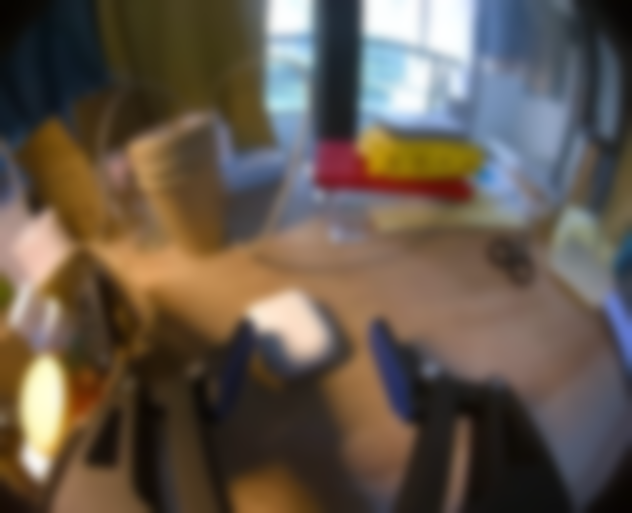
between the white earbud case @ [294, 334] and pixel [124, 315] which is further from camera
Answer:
Pixel [124, 315] is further away.
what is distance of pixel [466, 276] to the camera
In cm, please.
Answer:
Pixel [466, 276] sits about 17.5 centimeters away.
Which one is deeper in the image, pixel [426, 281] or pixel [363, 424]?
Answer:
That's pixel [426, 281].
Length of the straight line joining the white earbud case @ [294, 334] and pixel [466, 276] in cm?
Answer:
That's roughly 15.0 centimeters.
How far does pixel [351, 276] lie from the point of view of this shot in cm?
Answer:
About 18.3 centimeters from the camera.
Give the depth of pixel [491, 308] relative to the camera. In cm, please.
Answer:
Around 15.0 centimeters.
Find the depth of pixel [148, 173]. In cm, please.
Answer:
It's roughly 13.2 centimeters from the lens.
